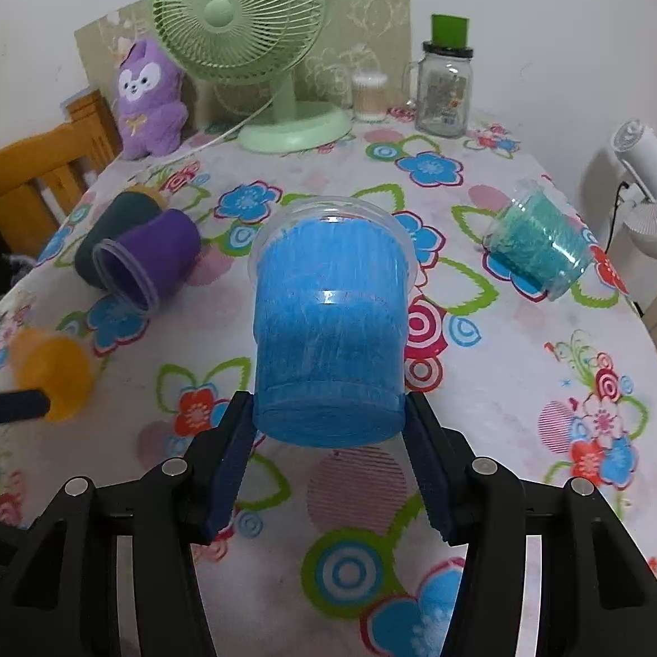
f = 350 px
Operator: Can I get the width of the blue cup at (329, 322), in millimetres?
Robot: 56 millimetres
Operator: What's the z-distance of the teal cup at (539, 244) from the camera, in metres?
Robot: 0.228 metres
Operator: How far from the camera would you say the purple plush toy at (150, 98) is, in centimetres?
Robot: 41.6 centimetres
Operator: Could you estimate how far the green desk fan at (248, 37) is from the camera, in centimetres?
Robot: 27.5 centimetres
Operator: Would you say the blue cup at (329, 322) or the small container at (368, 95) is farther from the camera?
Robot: the small container
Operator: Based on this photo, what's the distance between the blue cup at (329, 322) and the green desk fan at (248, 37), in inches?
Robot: 13.9 inches
